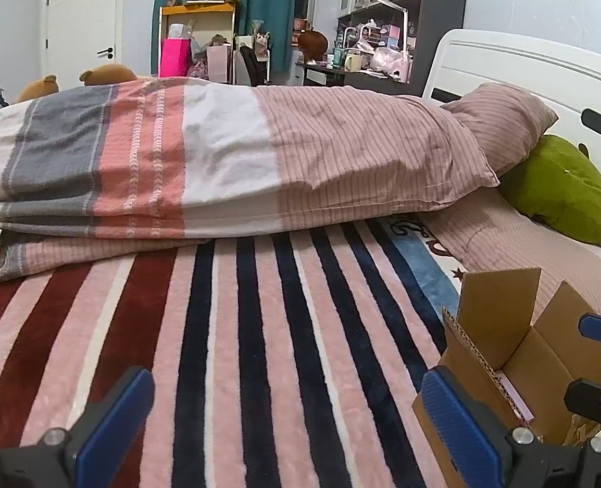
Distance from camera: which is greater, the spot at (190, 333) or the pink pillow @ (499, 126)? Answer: The pink pillow @ (499, 126)
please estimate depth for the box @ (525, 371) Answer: 293 mm
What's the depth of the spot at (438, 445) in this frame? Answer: 263 mm
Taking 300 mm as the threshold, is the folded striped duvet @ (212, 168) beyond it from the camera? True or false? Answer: True
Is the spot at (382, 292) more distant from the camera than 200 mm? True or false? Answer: True
